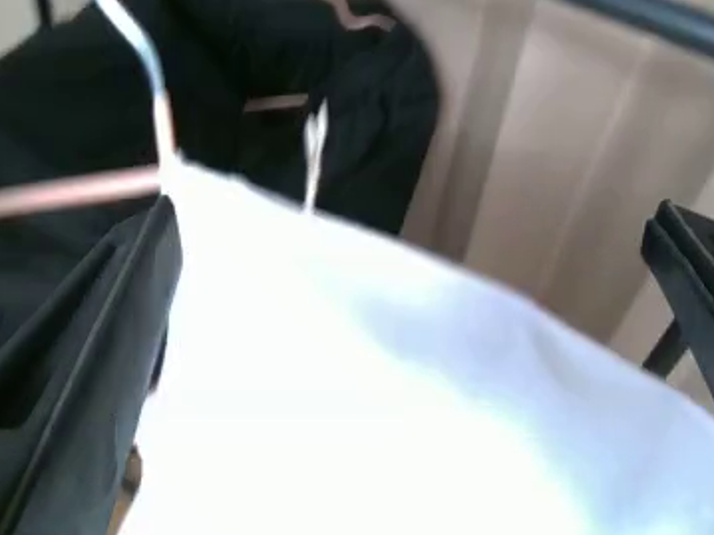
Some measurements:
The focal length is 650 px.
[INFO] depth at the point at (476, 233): 792 mm
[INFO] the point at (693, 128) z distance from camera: 573 mm
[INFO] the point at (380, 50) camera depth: 626 mm
